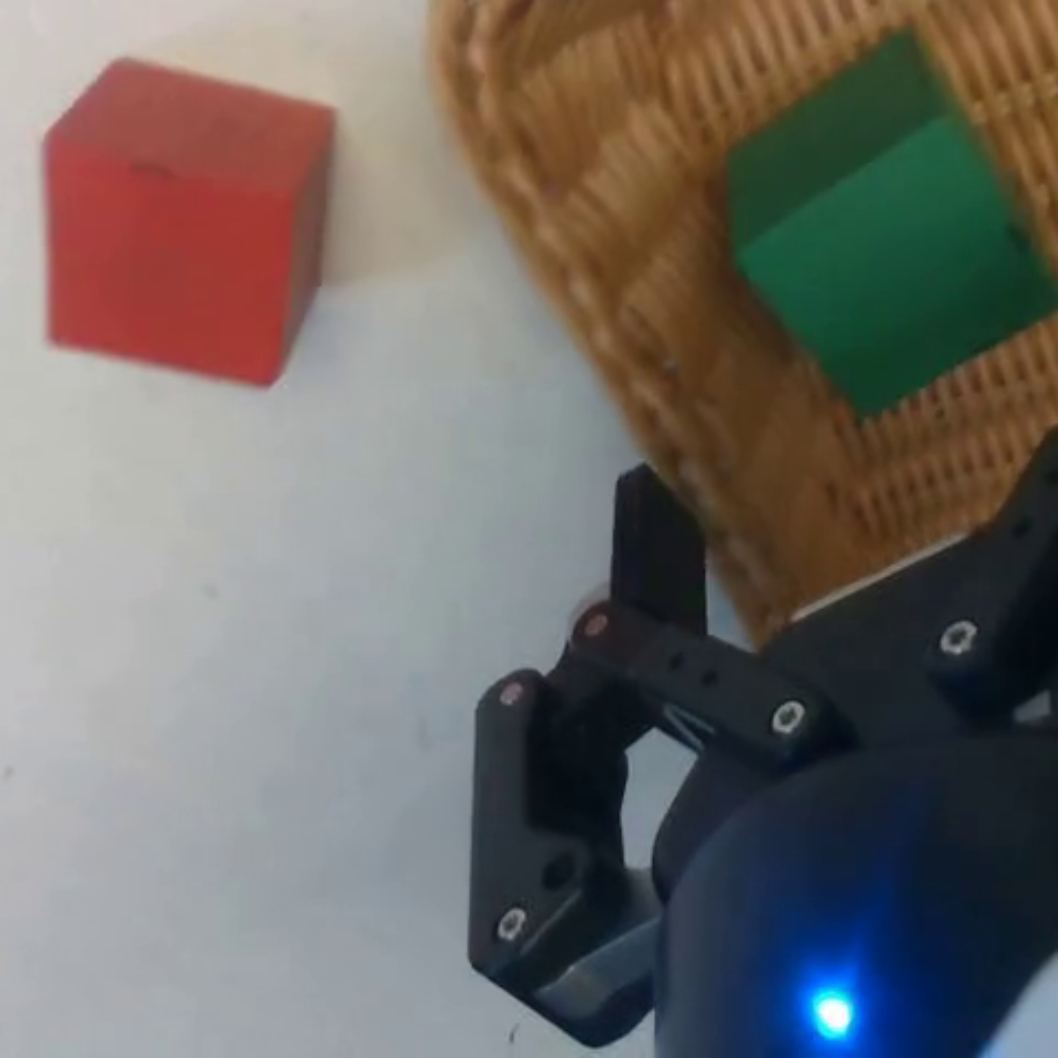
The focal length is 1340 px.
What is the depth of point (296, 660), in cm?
41.8
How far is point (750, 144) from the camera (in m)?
0.30
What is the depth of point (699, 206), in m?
0.30
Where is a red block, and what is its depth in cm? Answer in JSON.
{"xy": [186, 181], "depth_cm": 27.0}
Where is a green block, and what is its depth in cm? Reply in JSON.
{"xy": [882, 236], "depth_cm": 26.3}
